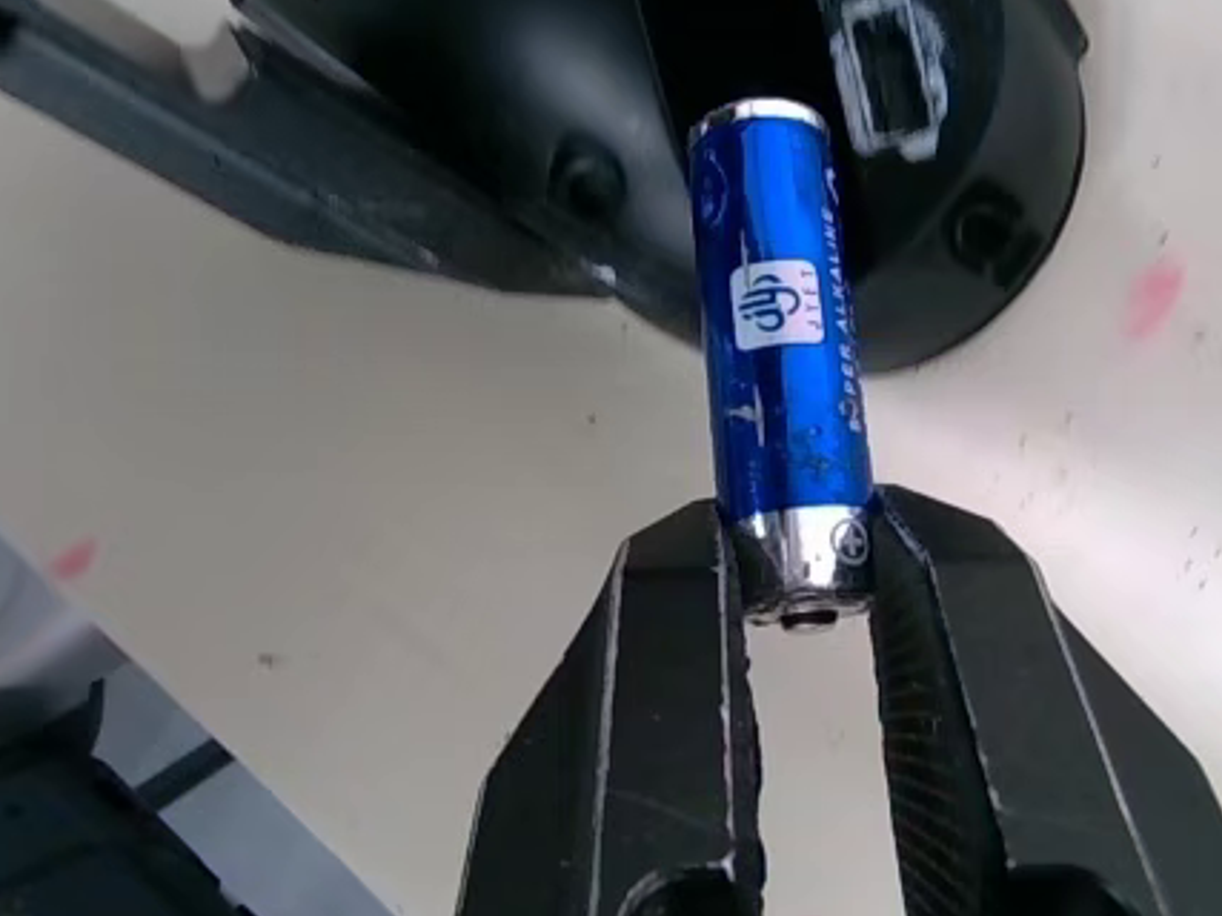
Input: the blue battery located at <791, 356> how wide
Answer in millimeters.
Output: That'd be about 13 mm.
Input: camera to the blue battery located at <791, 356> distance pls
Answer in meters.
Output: Estimated at 0.098 m.
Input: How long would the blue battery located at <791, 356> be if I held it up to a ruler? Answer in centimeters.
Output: Approximately 4.7 cm.
